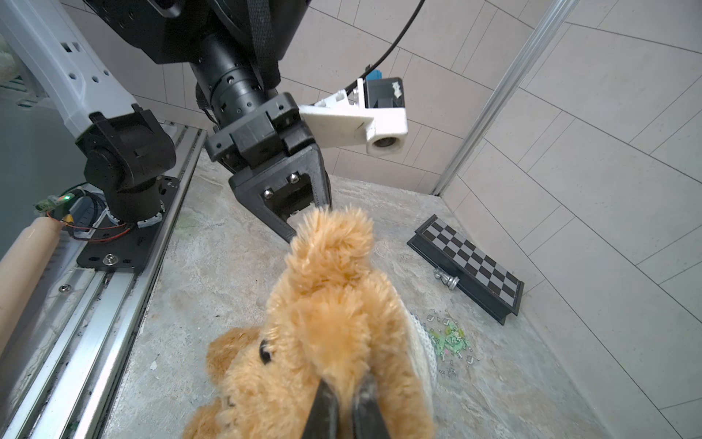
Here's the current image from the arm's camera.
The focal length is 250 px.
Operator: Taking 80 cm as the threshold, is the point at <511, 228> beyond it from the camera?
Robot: no
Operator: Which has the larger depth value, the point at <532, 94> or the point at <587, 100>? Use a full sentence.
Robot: Ranking the point at <532, 94> and the point at <587, 100> by depth, the farther comes out as the point at <532, 94>.
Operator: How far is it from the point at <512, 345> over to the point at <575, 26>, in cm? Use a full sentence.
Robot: The point at <512, 345> and the point at <575, 26> are 65.8 cm apart.
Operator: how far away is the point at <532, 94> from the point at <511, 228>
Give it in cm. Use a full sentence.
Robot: The point at <532, 94> lies at a distance from the point at <511, 228> of about 31.3 cm.
